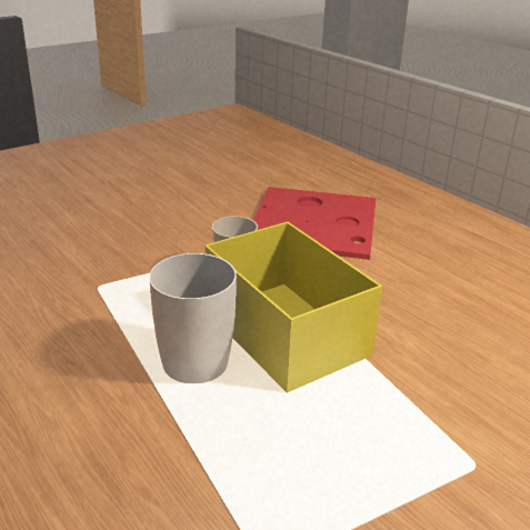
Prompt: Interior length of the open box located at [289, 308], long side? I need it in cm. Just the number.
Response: 17.8

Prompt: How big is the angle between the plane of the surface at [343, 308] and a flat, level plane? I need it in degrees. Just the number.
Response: 90

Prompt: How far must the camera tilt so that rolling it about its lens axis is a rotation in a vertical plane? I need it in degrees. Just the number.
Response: 31

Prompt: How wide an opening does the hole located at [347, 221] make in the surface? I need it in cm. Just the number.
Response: 3.9

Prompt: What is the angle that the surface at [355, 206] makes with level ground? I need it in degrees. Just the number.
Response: 0

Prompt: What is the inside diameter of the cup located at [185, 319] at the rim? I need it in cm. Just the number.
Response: 9.1

